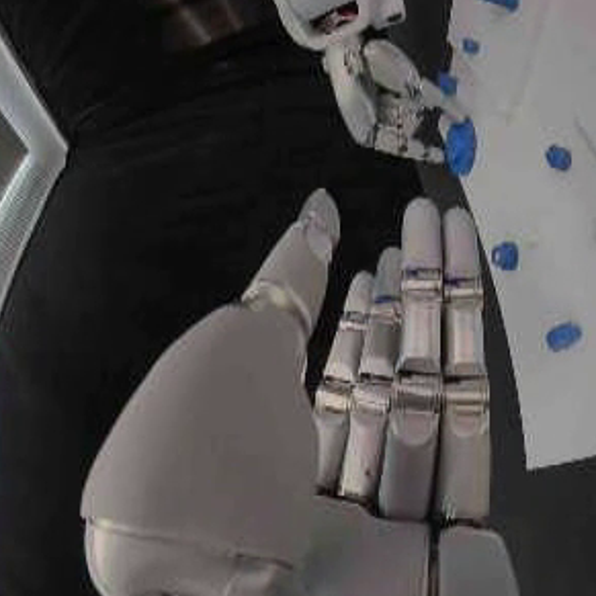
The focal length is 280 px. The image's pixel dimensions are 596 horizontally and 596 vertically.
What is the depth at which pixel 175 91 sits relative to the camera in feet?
3.80

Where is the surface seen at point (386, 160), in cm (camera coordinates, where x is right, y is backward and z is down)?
(29.7, -88.4, -37.4)

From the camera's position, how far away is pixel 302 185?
0.86 meters

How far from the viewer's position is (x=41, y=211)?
1.03 meters

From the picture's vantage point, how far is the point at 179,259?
31.43 inches

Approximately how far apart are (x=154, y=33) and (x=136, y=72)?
0.617ft

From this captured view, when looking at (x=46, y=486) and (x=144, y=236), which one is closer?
(x=46, y=486)

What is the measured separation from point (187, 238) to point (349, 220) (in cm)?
49.3

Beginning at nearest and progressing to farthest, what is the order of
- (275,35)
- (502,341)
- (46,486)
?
(502,341)
(46,486)
(275,35)

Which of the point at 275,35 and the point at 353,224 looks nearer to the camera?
the point at 353,224

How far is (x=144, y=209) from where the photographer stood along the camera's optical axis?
0.91m

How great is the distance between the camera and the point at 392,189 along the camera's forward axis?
0.83m

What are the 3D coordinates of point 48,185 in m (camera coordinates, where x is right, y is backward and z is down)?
(-1.289, -1.063, -0.511)

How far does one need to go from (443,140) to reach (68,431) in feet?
3.42

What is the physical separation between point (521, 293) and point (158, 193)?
106.7 cm

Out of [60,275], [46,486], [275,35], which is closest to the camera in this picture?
[46,486]

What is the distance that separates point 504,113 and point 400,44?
14.87 inches

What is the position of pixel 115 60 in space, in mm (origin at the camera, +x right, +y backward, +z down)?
(-844, -991, -937)

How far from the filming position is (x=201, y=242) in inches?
31.96

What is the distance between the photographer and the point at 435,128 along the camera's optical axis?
38.3 centimetres

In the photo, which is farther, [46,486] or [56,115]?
[56,115]

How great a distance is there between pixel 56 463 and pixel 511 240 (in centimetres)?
106.6

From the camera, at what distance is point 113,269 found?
0.82 meters
